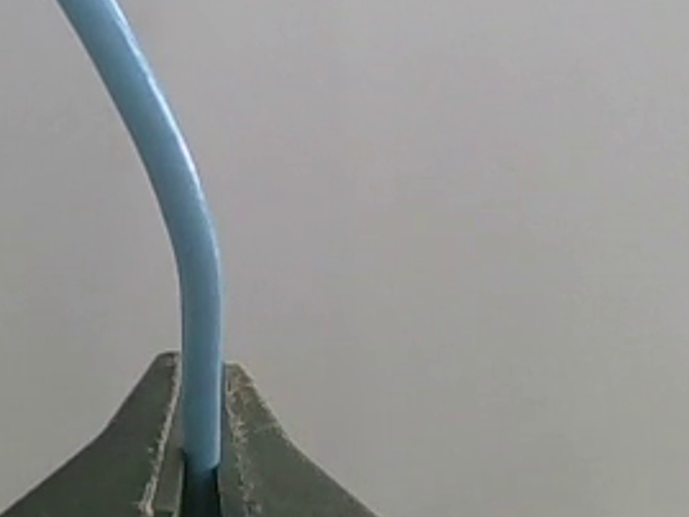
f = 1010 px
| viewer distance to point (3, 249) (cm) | 78.3 |
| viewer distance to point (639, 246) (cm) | 81.2 |
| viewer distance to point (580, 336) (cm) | 80.9 |
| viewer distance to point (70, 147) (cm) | 78.5 |
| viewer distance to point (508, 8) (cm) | 79.7 |
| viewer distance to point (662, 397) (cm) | 81.7 |
